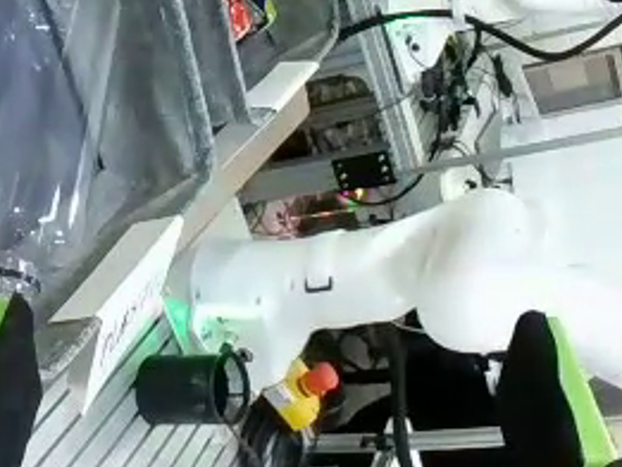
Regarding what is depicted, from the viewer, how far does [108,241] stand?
621mm

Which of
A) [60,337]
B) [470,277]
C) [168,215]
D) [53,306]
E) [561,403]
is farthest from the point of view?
[470,277]

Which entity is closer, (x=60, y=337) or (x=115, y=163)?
(x=60, y=337)

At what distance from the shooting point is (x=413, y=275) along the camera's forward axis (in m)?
0.961

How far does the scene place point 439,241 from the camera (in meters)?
0.946

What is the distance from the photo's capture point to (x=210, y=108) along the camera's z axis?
743 millimetres

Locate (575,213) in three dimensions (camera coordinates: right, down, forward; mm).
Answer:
(618, -36, 1964)

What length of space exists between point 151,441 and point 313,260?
0.906ft

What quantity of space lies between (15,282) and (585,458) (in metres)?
0.506

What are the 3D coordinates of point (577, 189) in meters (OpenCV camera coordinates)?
(0.620, -0.090, 1.948)

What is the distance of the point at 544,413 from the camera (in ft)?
0.409

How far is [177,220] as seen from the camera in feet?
2.048

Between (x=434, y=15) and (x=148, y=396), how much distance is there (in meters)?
1.287

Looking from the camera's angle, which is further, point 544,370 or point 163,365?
point 163,365

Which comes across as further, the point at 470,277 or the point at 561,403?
the point at 470,277

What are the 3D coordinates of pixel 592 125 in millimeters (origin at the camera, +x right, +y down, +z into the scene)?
(662, -239, 1949)

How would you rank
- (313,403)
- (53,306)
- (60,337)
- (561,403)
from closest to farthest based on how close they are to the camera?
(561,403), (60,337), (53,306), (313,403)

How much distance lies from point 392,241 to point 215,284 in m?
0.213

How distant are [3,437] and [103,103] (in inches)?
22.10

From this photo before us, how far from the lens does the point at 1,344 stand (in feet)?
0.409

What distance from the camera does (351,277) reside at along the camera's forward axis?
98.3 cm

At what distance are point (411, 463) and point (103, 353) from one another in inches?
32.11

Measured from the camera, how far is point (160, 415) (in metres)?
0.937
